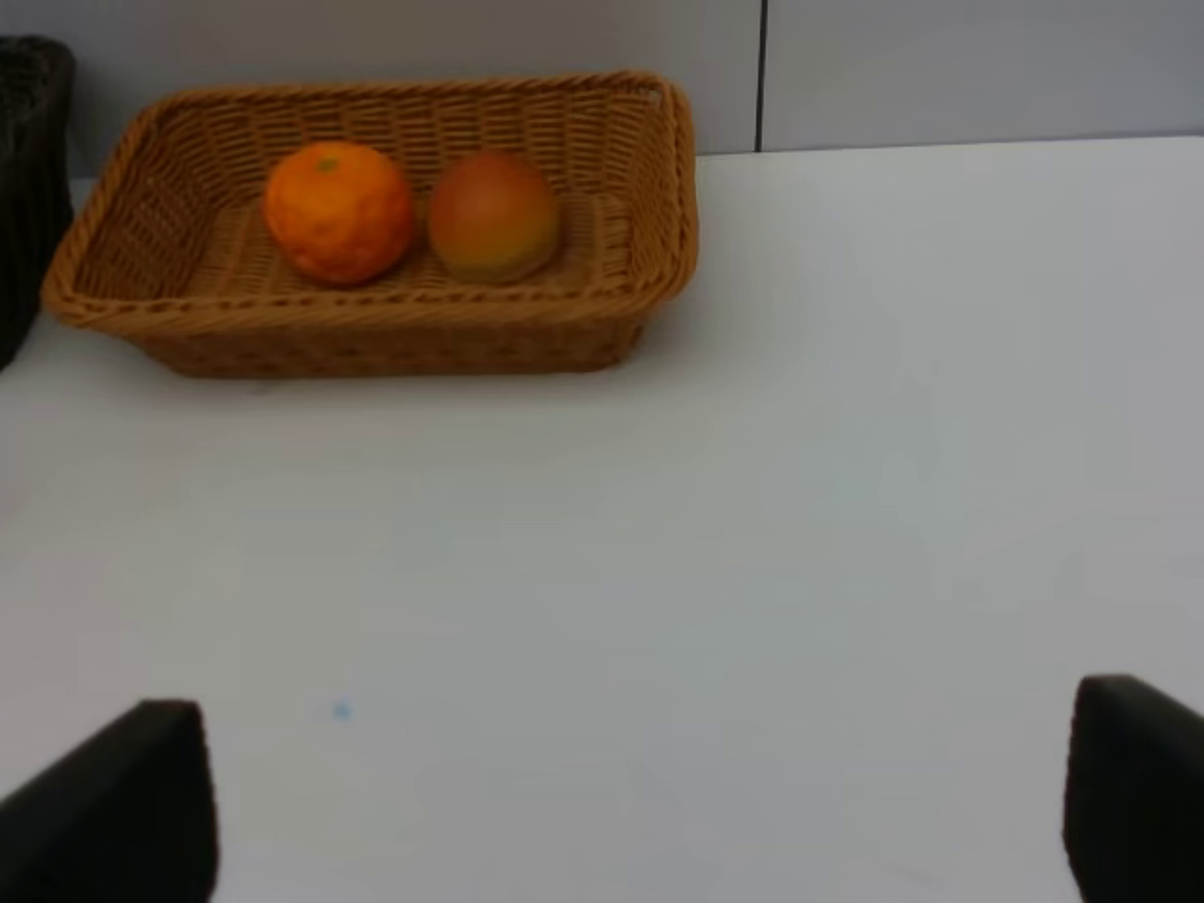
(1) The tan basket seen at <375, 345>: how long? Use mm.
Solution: Approx. 300 millimetres
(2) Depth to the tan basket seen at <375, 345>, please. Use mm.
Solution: Approx. 534 millimetres
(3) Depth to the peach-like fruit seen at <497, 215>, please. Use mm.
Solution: Approx. 564 millimetres
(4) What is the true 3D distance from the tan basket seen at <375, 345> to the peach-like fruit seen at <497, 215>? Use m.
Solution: Approx. 0.09 metres
